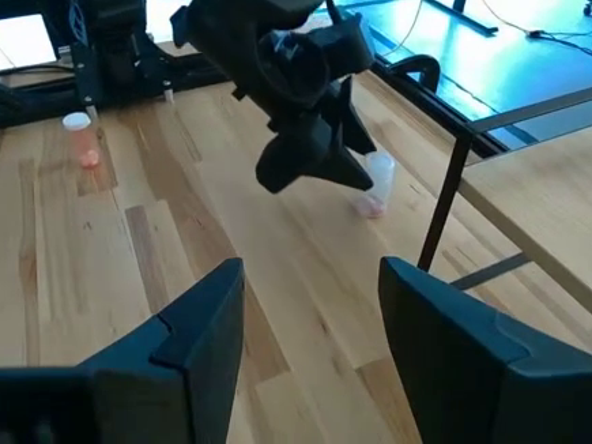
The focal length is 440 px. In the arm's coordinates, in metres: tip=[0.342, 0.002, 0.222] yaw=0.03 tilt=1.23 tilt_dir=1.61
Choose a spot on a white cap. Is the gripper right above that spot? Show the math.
White cap: at (75, 121)
Going straight down, the gripper lands: below the image
Error right in the image ≈ -0.236 m
Error up in the image ≈ 0.347 m
Image right, in the arm's axes = (cos(yaw), sin(yaw)) = (cos(0.03), sin(0.03)) = (1.000, 0.030)
Image up, in the arm's axes = (-sin(yaw), cos(yaw)) = (-0.030, 1.000)
Move = error right × image right + error up × image up = -0.236 × (1.000, 0.030) + 0.347 × (-0.030, 1.000) = (-0.246, 0.340) m
Goal = tip + move = (0.342, 0.002) + (-0.246, 0.340) = (0.096, 0.342) m
Length of the move = √((-0.246)² + 0.340²) = 0.420 m
Lined up (within 0.02 m)? 0.420 ≥ 0.02, so no
